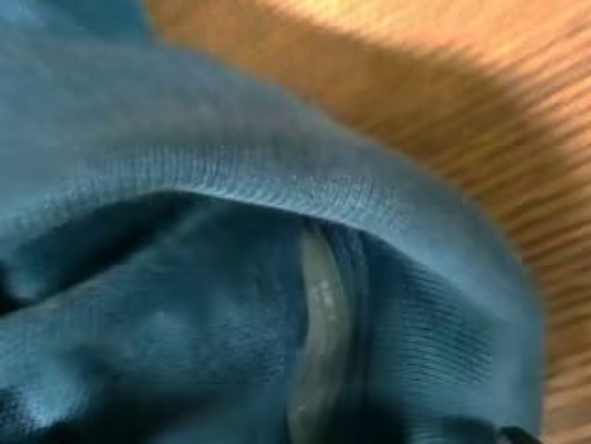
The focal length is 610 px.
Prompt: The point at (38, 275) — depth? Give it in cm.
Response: Looks like 9.3 cm.

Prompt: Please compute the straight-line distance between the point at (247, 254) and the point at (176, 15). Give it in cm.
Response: Looks like 5.3 cm.

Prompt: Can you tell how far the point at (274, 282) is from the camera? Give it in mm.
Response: The point at (274, 282) sits about 106 mm away.

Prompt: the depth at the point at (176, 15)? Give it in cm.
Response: That's 12.2 cm.

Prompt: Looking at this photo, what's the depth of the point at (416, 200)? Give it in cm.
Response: Roughly 8.9 cm.

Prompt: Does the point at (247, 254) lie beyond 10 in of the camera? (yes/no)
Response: No.

